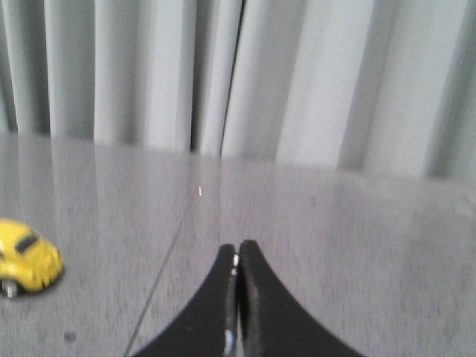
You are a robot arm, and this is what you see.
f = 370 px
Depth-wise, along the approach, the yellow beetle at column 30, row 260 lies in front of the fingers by 5.4 inches.
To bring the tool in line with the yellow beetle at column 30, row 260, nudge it left.
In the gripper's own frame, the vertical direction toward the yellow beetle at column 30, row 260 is down.
